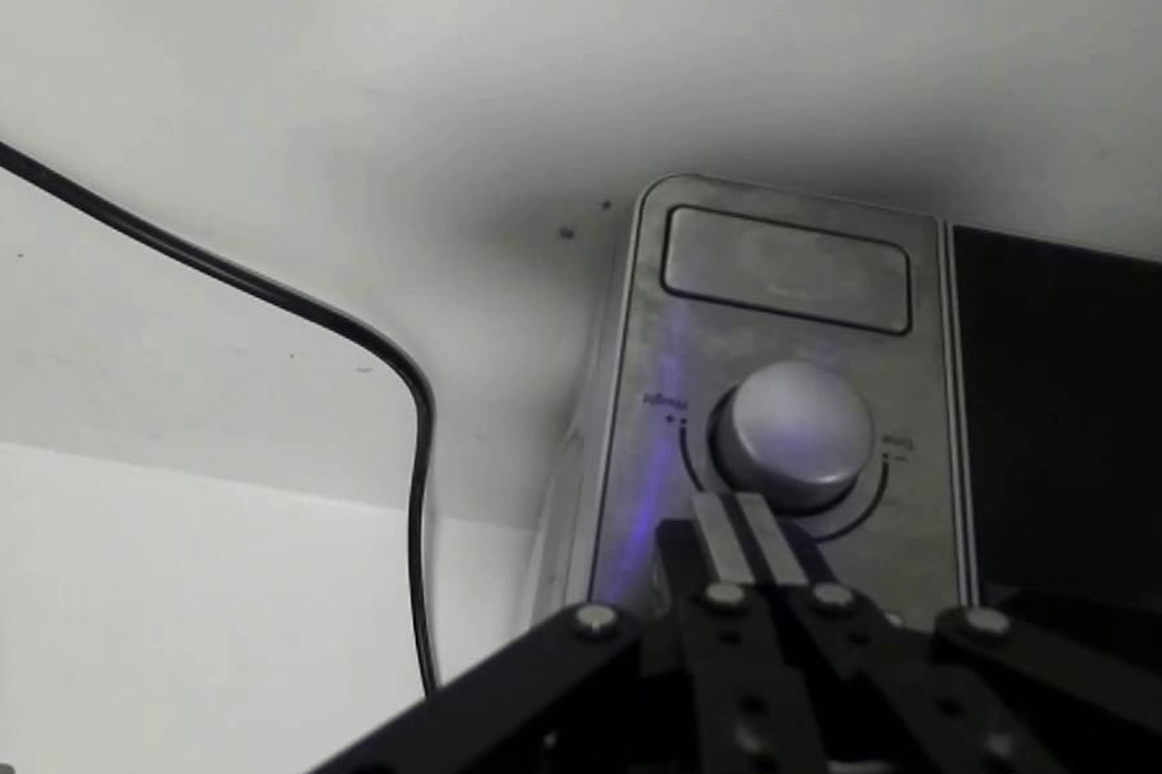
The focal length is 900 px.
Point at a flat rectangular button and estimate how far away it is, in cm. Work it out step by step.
Pixel: (787, 269)
Edges: (665, 247), (909, 292)
Apparent size = √((909 - 665)² + (292 - 247)²) = 248 px
Real size ≈ 5.9 cm
Distance from the camera = focal length · real size / apparent size = 900 · 5.9 / 248 = 21.4 cm
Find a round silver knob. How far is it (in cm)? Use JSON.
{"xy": [795, 433], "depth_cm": 18.3}
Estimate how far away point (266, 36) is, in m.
0.224
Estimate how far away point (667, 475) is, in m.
0.187
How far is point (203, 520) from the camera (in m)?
0.491
